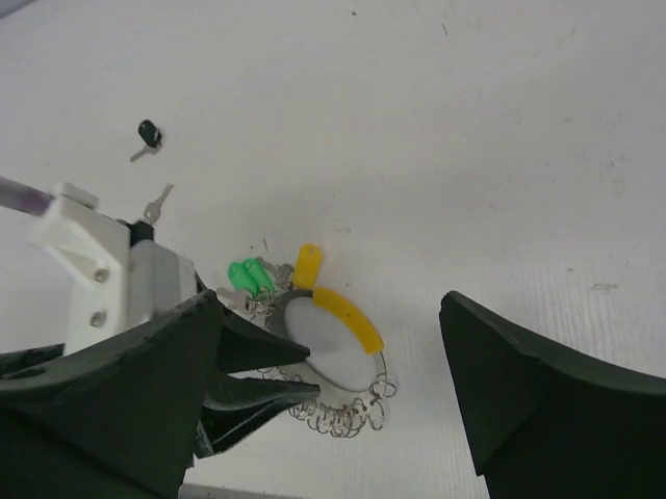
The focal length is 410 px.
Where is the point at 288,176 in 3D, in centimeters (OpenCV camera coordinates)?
(-4.6, -7.7, 41.1)

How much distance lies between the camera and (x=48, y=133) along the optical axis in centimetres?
58.9

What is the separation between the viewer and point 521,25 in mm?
343

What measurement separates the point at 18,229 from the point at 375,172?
0.538 metres

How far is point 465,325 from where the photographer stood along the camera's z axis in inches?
4.88

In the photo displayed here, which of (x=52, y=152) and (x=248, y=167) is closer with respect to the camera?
(x=248, y=167)

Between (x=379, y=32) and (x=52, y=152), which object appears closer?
(x=379, y=32)

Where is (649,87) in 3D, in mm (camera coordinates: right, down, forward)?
(235, -123, 299)

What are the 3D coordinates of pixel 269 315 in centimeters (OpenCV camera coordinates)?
(-6.4, 6.1, 39.3)

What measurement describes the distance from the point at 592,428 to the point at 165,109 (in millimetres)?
542

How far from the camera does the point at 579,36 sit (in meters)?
0.324

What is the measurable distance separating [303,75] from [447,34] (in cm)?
14.9

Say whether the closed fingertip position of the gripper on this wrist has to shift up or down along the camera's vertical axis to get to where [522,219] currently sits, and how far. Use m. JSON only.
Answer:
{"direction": "up", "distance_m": 0.043}

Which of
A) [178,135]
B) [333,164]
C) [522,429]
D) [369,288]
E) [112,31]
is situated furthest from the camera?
[112,31]

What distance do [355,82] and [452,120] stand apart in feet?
0.352

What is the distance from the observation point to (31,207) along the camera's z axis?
0.143 meters

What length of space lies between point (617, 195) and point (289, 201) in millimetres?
277

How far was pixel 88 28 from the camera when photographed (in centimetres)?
59.4

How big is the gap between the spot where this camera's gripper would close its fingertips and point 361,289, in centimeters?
21.4

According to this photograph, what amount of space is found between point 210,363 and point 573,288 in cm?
27.1

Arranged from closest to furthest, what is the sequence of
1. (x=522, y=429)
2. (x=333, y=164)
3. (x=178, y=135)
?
1. (x=522, y=429)
2. (x=333, y=164)
3. (x=178, y=135)

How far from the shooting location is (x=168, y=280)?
0.156 meters

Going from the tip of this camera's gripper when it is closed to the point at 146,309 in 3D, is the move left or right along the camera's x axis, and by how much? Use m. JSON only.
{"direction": "left", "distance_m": 0.065}

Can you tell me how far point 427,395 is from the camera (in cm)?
32.5

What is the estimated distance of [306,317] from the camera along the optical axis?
1.238ft

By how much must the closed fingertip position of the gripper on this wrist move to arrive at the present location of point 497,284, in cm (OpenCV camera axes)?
(13.0, 0.8, 16.9)

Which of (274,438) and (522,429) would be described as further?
(274,438)
